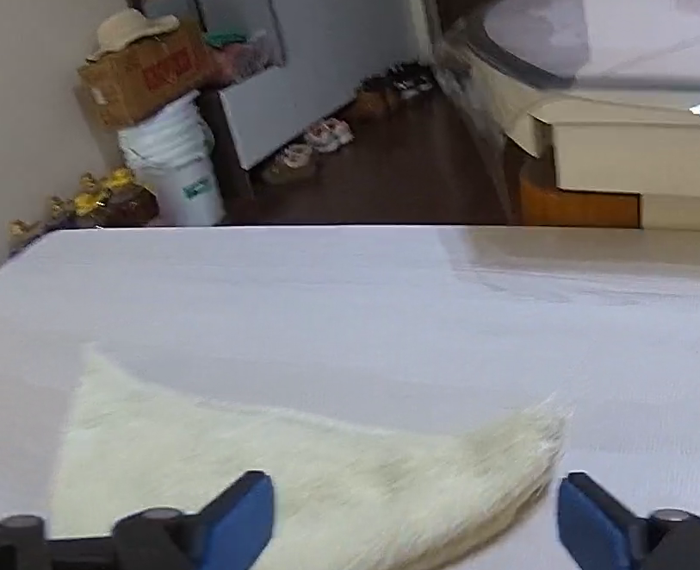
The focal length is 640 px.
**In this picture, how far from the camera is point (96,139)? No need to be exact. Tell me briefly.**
Looking through the camera, point (96,139) is about 213 cm away.

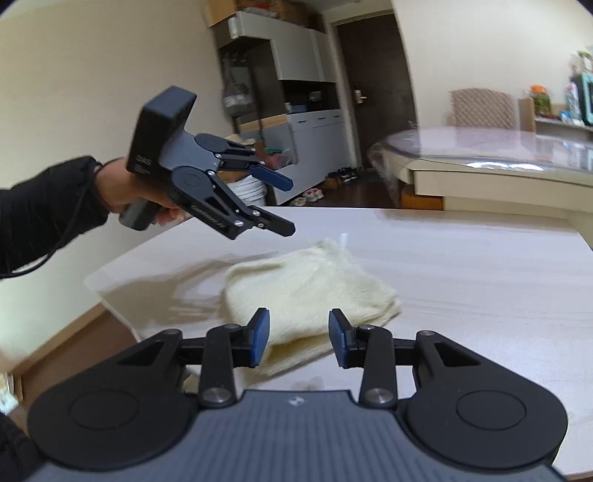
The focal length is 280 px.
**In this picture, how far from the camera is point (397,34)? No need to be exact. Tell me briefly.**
Looking through the camera, point (397,34) is about 241 cm away.

